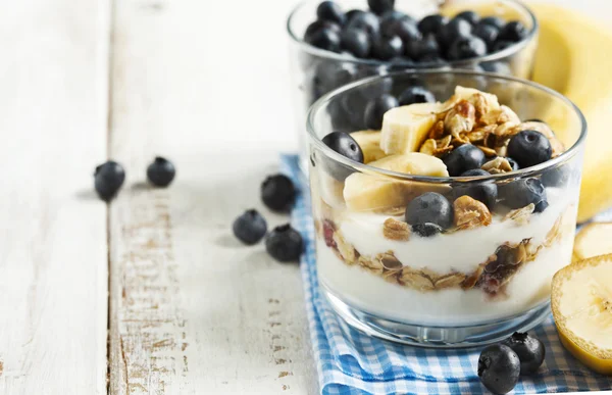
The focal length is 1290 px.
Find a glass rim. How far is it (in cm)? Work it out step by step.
Position in the image: (445, 179)
Endpoints: (306, 126), (585, 136)
Size in the image = sqrt((585 - 306)^2 + (136 - 126)^2) = 279 px
True size: about 9.1 cm
Distance from the camera = focal length * true size / size in the image = 1290 * 9.1 / 279 = 42.1 cm
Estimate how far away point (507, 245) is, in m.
0.417
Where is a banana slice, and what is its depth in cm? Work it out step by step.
Position in the image: (390, 187)
Endpoints: (344, 199), (444, 164)
Size in the image = sqrt((444 - 344)^2 + (199 - 164)^2) = 106 px
True size: about 3.4 cm
Distance from the camera = focal length * true size / size in the image = 1290 * 3.4 / 106 = 41.4 cm
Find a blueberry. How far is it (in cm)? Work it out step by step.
Position in the image: (429, 210)
Endpoints: (406, 209), (452, 211)
Size in the image = sqrt((452 - 406)^2 + (211 - 209)^2) = 46 px
True size: about 1.4 cm
Distance from the camera = focal length * true size / size in the image = 1290 * 1.4 / 46 = 39.3 cm
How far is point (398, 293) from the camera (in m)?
0.431
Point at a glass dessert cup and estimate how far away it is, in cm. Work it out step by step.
Position in the image: (458, 256)
Endpoints: (317, 268), (578, 183)
Size in the image = sqrt((578 - 317)^2 + (268 - 183)^2) = 274 px
True size: about 9.1 cm
Distance from the camera = focal length * true size / size in the image = 1290 * 9.1 / 274 = 42.8 cm
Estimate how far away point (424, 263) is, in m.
0.419
